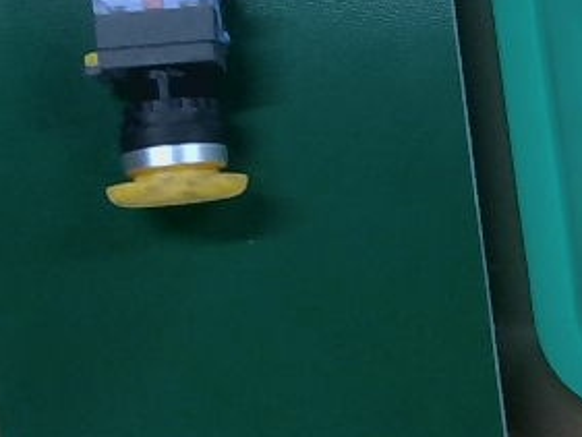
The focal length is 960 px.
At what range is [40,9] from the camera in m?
0.284

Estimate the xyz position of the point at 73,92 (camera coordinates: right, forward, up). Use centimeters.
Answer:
(-6.3, 28.5, 3.7)

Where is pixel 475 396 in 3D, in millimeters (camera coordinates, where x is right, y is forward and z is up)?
(54, 282, -52)

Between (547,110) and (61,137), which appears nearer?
(61,137)

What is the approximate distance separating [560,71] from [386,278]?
0.379 ft

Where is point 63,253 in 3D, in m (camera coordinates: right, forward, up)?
(-0.066, 0.287, -0.010)

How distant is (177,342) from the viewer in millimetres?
287

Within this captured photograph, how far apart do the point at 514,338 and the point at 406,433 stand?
0.082 meters

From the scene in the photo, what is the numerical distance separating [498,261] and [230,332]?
0.111 meters

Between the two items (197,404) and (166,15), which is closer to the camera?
(166,15)

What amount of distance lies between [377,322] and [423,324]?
1.3cm

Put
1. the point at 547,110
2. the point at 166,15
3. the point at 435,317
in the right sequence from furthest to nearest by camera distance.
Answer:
the point at 547,110 > the point at 435,317 > the point at 166,15

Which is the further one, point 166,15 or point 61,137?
point 61,137

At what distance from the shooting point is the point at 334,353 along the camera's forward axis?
284mm

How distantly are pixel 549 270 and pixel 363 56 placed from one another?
0.102 m

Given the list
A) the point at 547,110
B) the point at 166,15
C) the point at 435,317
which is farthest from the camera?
the point at 547,110

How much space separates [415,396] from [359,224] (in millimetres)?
53

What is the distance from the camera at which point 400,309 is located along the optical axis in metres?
0.282

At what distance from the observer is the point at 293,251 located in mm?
283

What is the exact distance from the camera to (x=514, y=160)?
319mm

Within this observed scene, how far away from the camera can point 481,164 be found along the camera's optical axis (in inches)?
13.43

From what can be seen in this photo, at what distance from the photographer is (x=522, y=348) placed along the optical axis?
1.143 feet

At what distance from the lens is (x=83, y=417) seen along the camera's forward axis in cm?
29.0
